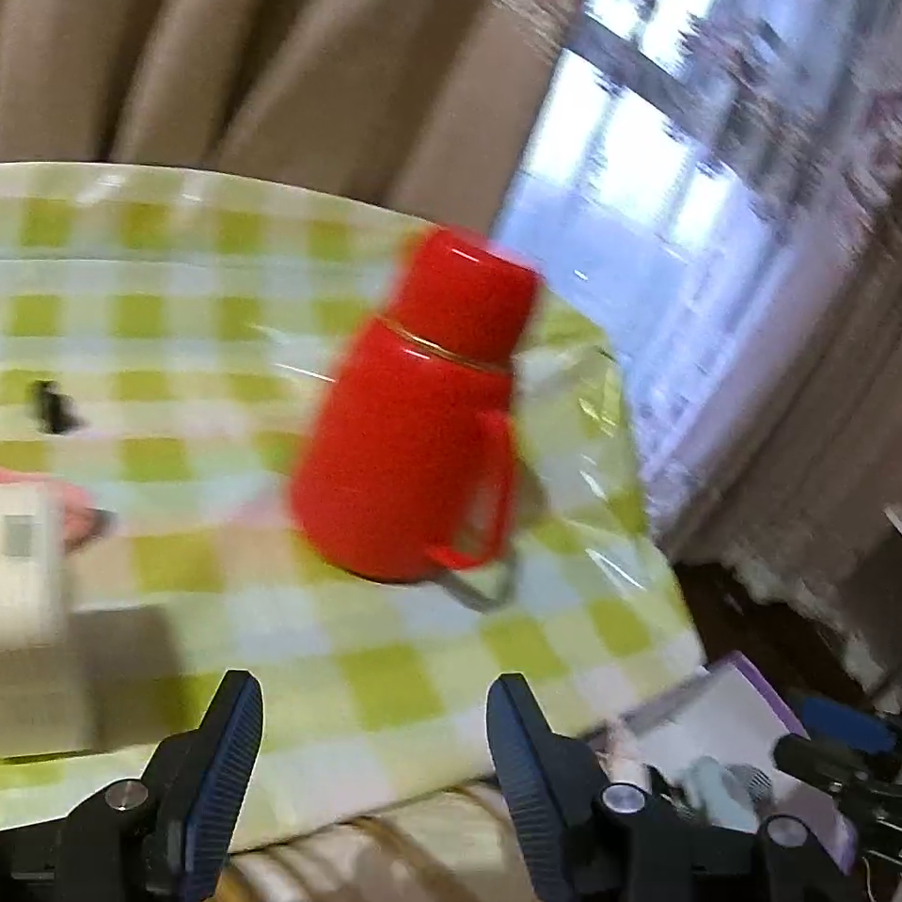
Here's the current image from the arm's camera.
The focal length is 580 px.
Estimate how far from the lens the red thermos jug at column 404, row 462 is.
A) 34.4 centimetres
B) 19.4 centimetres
A
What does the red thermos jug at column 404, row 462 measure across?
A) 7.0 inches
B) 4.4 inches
B
